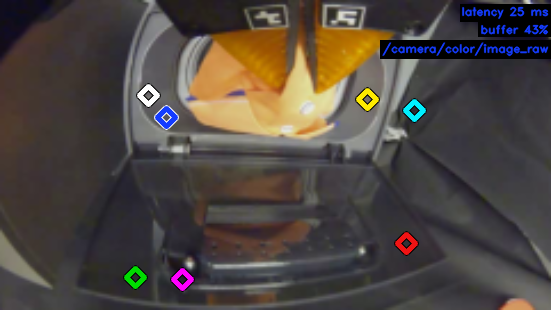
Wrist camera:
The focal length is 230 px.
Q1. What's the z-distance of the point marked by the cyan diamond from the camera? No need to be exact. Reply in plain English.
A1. I'd estimate 1092 mm.

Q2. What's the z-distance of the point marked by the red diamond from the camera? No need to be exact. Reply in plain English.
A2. Estimated at 198 mm.

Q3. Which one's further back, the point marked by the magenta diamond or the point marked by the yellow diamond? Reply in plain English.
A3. My answer is the point marked by the yellow diamond.

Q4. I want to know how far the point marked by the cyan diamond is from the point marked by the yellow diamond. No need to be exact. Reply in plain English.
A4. I get 1005 mm.

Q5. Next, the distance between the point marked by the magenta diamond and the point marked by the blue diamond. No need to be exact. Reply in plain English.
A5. About 220 mm apart.

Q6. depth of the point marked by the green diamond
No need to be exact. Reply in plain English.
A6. It's about 135 mm away.

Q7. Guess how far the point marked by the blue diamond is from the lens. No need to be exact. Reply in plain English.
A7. Roughly 275 mm from the viewpoint.

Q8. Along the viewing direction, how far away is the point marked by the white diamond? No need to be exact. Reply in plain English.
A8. The point marked by the white diamond sits about 251 mm away.

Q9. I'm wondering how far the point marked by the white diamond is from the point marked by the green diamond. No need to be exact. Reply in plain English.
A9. It comes to 231 mm.

